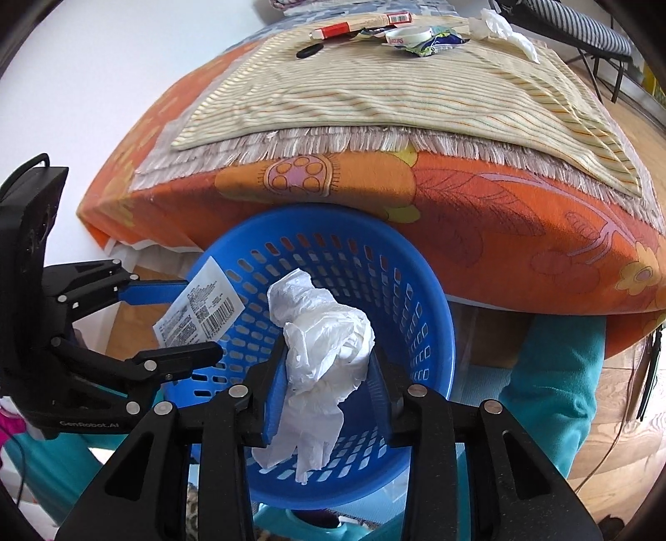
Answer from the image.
the striped fringed blanket at pixel (374,96) depth value = 17.7 cm
d_depth(the spot at pixel (346,267), the blue perforated basket at pixel (421,300)) = 10.8 cm
the orange flowered sheet at pixel (520,217) to the blue perforated basket at pixel (421,300) dist = 9.4 cm
the striped fringed blanket at pixel (374,96) ↔ the crumpled white tissue at pixel (325,345) distance = 20.2 cm
